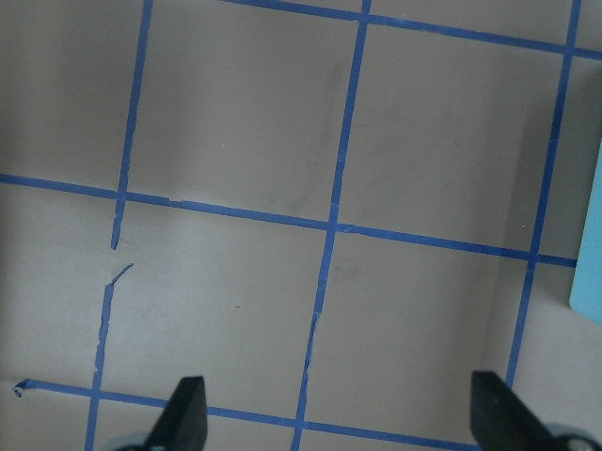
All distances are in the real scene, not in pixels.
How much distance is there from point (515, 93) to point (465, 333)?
0.28 meters

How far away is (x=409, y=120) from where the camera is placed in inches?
19.73

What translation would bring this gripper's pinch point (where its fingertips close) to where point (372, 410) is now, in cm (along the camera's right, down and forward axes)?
(7.2, 16.3, 36.3)

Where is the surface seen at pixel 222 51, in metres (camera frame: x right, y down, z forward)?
(-0.091, -0.198, 0.496)

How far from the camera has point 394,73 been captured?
1.633ft

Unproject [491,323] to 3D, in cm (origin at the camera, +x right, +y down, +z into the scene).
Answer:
(22.3, 11.6, 51.6)

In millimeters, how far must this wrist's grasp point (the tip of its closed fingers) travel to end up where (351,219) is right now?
357

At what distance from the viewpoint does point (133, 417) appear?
0.52 metres

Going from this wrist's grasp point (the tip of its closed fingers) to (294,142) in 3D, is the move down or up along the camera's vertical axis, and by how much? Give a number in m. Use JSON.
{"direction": "up", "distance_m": 0.153}

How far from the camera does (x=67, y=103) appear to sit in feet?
1.64

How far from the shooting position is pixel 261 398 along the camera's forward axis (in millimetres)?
522

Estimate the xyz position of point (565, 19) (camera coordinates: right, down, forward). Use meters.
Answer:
(0.299, -0.235, 0.494)

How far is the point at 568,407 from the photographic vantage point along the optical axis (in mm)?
523

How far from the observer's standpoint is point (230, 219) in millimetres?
509

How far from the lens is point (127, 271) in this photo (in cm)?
51.3

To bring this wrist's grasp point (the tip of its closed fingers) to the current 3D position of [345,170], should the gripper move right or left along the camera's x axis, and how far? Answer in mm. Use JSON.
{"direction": "right", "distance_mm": 38}

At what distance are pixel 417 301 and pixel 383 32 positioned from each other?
0.31 m

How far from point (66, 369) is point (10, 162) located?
25.3 centimetres

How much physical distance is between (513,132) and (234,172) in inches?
12.73

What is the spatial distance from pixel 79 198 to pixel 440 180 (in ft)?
1.37

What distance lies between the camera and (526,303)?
515mm

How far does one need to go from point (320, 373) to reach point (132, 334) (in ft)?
0.75
